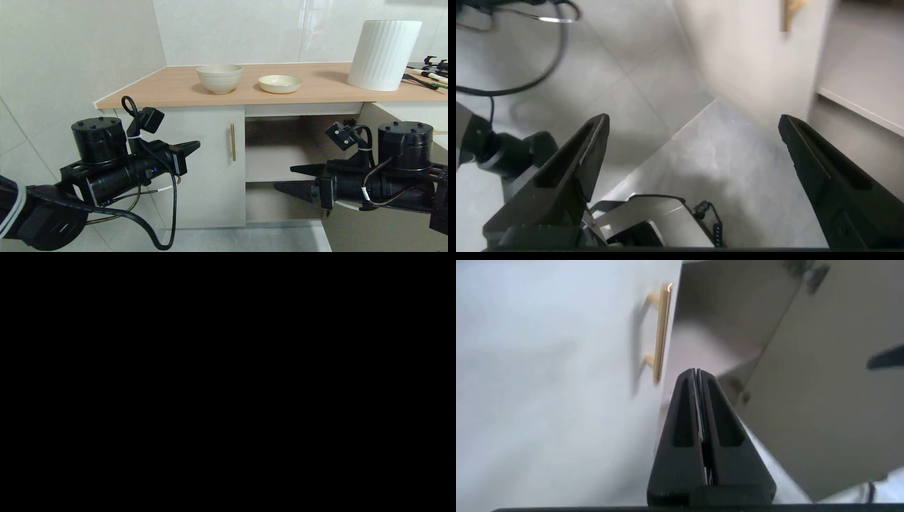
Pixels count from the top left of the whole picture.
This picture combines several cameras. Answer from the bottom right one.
<question>What distance is the spot at pixel [789, 286] from the camera at?</question>
<answer>58.3 centimetres</answer>
